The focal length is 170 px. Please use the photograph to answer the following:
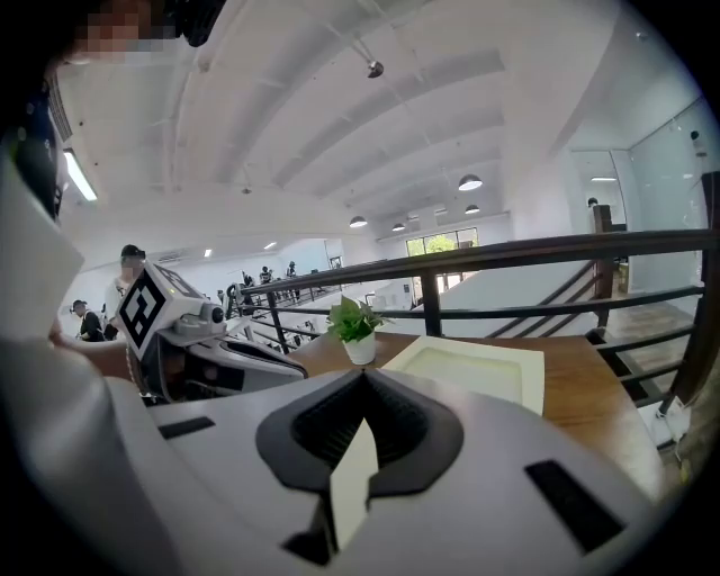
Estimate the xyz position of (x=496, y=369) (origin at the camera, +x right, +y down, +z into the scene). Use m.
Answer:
(0.292, 0.182, 0.294)

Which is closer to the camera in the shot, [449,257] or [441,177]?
[449,257]

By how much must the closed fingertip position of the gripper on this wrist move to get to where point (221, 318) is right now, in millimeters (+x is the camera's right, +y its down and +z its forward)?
(-150, -17, 50)

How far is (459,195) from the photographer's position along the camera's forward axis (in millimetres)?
4961

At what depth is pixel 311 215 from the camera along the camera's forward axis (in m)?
5.005

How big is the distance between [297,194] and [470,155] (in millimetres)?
4889

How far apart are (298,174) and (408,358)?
188.67 inches

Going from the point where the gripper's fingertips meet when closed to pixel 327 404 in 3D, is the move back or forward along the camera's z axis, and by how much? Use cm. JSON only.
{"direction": "back", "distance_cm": 3.8}

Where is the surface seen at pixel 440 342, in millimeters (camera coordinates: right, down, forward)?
(206, 149, 416)

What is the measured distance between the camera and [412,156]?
3503 millimetres

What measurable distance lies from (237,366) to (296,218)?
213.42 inches

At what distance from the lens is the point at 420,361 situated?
38.8 centimetres

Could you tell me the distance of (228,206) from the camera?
3.359m

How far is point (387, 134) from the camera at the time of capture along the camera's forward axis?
2800mm

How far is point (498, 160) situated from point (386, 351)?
5.733 meters

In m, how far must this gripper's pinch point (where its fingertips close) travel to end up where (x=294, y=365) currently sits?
0.075

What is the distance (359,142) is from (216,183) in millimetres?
3383

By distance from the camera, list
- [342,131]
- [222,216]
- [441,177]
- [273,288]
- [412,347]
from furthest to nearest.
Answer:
[441,177], [222,216], [342,131], [273,288], [412,347]

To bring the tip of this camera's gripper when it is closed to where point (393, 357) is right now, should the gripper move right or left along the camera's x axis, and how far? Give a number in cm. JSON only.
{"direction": "right", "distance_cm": 10.2}

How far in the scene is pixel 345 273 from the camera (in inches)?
31.93

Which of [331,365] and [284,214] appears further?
[284,214]

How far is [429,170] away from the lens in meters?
3.983

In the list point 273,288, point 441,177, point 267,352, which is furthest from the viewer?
point 441,177

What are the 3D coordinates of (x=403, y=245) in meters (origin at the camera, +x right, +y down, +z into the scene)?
(1.485, -1.483, 6.036)

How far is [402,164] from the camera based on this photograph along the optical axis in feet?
12.435

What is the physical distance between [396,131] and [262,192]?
3.598m

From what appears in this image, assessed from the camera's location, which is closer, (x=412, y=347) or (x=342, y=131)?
(x=412, y=347)
